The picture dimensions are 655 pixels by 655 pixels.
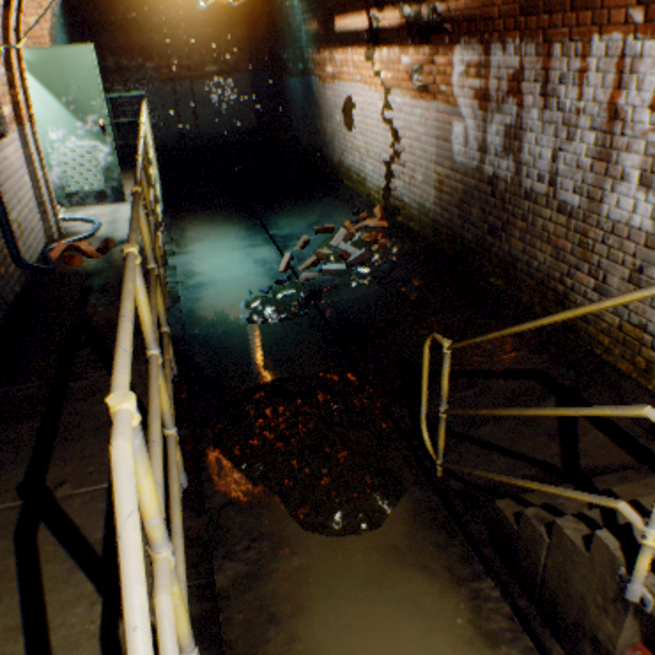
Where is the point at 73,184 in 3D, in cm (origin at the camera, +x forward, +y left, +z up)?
(836, 378, 210)

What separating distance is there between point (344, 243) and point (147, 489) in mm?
6885

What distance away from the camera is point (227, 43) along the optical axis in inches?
563

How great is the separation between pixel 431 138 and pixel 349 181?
339 centimetres

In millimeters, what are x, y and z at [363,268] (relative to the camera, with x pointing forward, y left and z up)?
(7521, -459, 765)

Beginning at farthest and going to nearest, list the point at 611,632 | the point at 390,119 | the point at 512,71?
the point at 390,119 → the point at 512,71 → the point at 611,632

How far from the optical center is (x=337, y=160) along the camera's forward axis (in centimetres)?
1041

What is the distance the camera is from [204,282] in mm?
8201

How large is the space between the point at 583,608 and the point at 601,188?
284 cm

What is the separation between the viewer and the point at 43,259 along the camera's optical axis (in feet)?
20.8

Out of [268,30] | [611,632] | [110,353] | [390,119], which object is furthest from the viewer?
[268,30]

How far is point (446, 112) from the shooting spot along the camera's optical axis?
6.17 metres

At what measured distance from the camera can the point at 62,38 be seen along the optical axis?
11.4 metres

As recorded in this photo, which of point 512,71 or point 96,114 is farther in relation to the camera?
point 96,114

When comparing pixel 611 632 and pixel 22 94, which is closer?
pixel 611 632

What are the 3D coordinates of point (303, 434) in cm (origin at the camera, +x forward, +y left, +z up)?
(460, 21, -88)

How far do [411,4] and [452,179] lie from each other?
6.17 ft

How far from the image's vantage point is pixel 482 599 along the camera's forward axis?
131 inches

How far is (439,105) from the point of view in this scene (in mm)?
6293

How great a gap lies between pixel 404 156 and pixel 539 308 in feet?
10.5

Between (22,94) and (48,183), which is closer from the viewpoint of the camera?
(22,94)

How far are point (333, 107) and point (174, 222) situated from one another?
377cm

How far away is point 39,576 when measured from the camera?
7.81 ft
